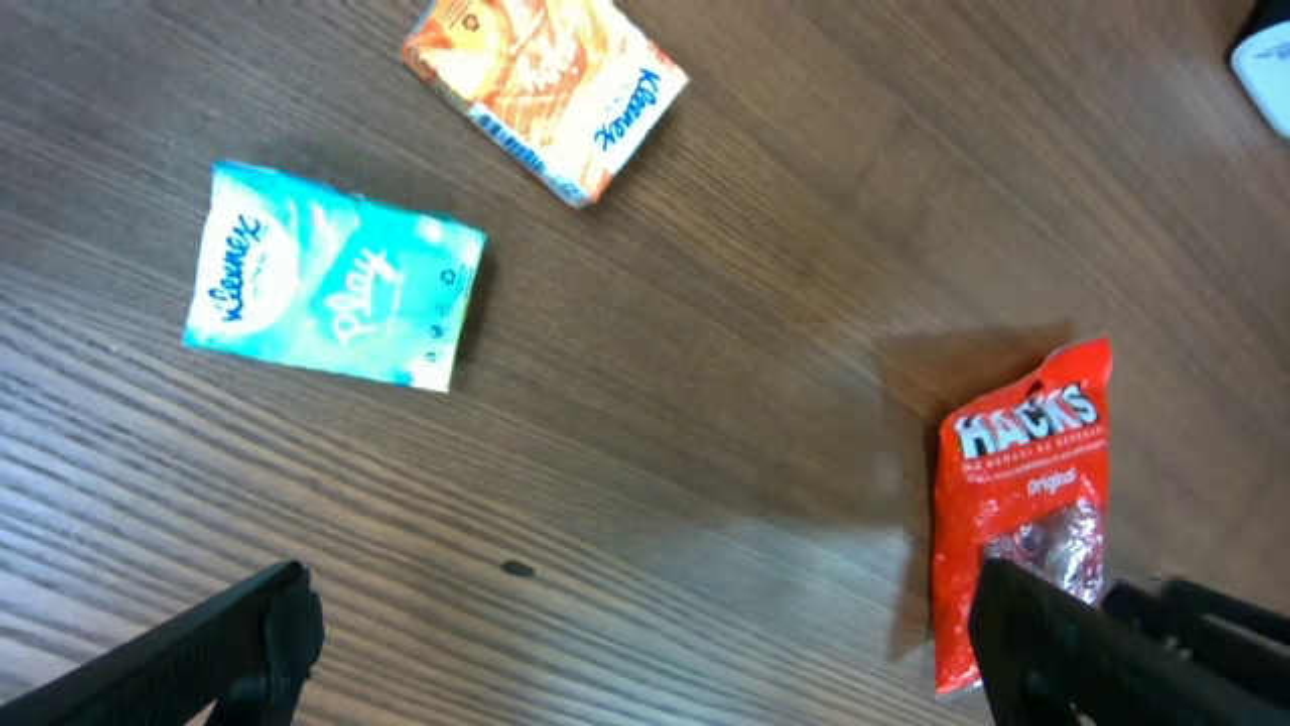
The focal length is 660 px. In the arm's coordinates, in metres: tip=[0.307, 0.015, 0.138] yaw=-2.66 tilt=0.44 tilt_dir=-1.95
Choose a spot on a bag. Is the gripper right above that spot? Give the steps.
Bag: pixel (1018, 503)
Spot straight below the gripper: (500, 386)
Error right in the picture ≈ 0.235 m
Error up in the picture ≈ -0.065 m
Picture right, in the arm's axes = (cos(yaw), sin(yaw)) = (cos(-2.66), sin(-2.66)) = (-0.886, -0.463)
Picture up, in the arm's axes = (-sin(yaw), cos(yaw)) = (0.463, -0.886)
Move = error right × picture right + error up × picture up = 0.235 × (-0.886, -0.463) + (-0.065) × (0.463, -0.886) = (-0.238, -0.051) m
Goal = tip + move = (0.307, 0.015) + (-0.238, -0.051) = (0.069, -0.036) m
Length of the move = √((-0.238)² + (-0.051)²) = 0.243 m
Lined up (within 0.02 m)? 0.243 ≥ 0.02, so no
